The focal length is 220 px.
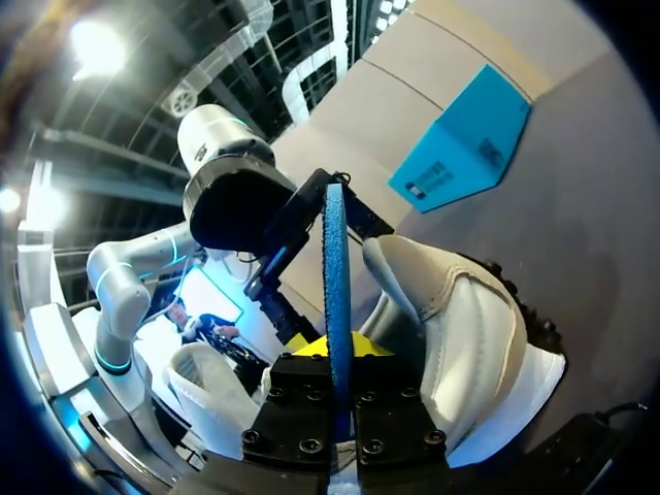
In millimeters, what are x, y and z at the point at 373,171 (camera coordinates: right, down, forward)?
(242, -685, 1711)

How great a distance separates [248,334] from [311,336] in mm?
1934

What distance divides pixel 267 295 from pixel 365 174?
168.1 cm

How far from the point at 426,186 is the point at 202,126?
0.451 m

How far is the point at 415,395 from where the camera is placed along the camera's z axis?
6.5 centimetres

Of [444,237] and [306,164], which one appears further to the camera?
[306,164]

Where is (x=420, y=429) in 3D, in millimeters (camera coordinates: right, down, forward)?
(23, 54, 48)

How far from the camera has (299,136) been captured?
164.1 centimetres

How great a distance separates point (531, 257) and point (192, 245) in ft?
2.361

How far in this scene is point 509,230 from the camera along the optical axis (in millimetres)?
187

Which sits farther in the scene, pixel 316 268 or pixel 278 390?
pixel 316 268

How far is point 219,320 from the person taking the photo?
4.986 feet

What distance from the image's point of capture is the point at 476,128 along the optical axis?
263 millimetres

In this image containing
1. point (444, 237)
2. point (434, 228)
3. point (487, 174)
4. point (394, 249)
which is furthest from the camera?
point (434, 228)

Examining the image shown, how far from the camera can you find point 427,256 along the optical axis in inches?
3.51

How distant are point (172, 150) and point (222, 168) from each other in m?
5.461

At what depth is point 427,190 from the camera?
47.1 cm

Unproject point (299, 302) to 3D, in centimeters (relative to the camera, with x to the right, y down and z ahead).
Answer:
(-41.8, 45.1, 194.4)

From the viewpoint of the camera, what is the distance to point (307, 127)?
1664mm

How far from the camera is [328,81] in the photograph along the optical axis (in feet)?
15.392

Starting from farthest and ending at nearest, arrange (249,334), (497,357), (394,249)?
(249,334) → (394,249) → (497,357)

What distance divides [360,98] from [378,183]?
2.676 feet

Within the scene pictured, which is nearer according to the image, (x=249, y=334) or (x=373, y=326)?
(x=373, y=326)
